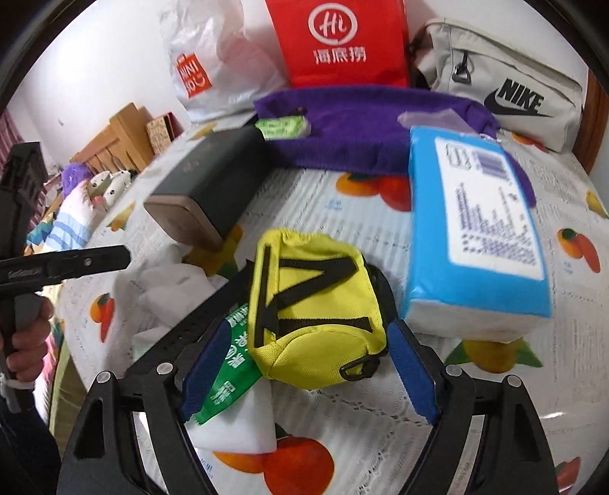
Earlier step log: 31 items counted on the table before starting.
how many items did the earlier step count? The earlier step counted 31 items.
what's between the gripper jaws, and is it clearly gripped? Small yellow bag with black straps, not clearly gripped
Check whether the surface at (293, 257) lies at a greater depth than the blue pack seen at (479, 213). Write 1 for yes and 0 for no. 1
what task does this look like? Probably picking an item off a cluttered table
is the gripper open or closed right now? Open
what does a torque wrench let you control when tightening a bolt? The tightening torque applied
